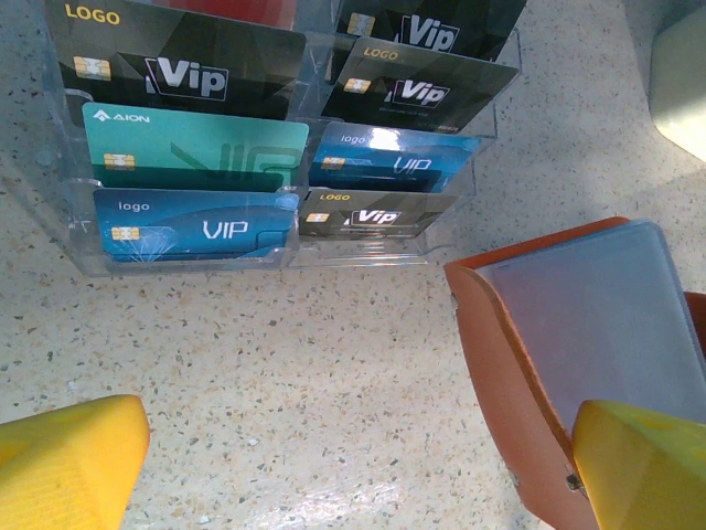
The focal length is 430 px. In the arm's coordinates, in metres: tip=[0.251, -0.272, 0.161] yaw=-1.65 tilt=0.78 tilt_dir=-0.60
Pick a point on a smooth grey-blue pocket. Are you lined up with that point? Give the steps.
Smooth grey-blue pocket: at (596, 320)
Where the gripper would land if it went straight down: (235, 376)
Error right in the picture ≈ 0.095 m
Error up in the picture ≈ 0.025 m
Picture right, in the arm's axes = (cos(yaw), sin(yaw)) = (cos(-1.65), sin(-1.65)) = (-0.079, -0.997)
Picture up, in the arm's axes = (-sin(yaw), cos(yaw)) = (0.997, -0.079)
Move = error right × picture right + error up × picture up = 0.095 × (-0.079, -0.997) + 0.025 × (0.997, -0.079) = (0.017, -0.097) m
New position = tip + move = (0.251, -0.272) + (0.017, -0.097) = (0.268, -0.369) m
Length of the move = √(0.017² + (-0.097)²) = 0.098 m
Lined up (within 0.02 m)? 0.098 ≥ 0.02, so no
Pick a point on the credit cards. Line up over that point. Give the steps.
Credit cards: at (199, 155)
Where the gripper would land if it went straight down: (235, 376)
Error right in the picture ≈ -0.030 m
Error up in the picture ≈ 0.095 m
Picture right, in the arm's axes = (cos(yaw), sin(yaw)) = (cos(-1.65), sin(-1.65)) = (-0.079, -0.997)
Picture up, in the arm's axes = (-sin(yaw), cos(yaw)) = (0.997, -0.079)
Move = error right × picture right + error up × picture up = -0.030 × (-0.079, -0.997) + 0.095 × (0.997, -0.079) = (0.097, 0.022) m
New position = tip + move = (0.251, -0.272) + (0.097, 0.022) = (0.348, -0.250) m
Length of the move = √(0.097² + 0.022²) = 0.099 m
Lined up before the move (within 0.02 m)? 0.099 ≥ 0.02, so no
